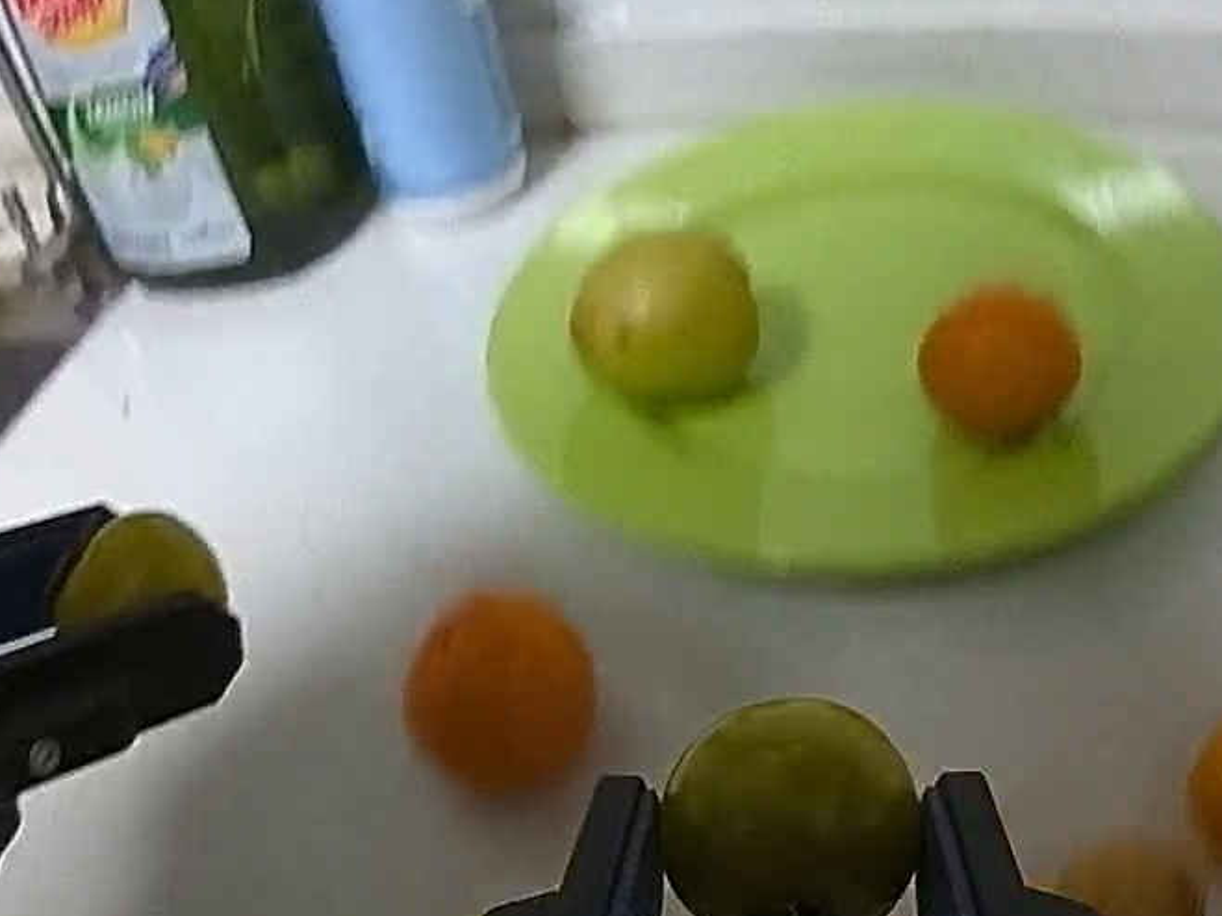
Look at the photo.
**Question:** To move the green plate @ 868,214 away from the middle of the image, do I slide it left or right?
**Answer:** Right

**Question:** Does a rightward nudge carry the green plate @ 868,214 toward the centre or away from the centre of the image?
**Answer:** Away from the centre

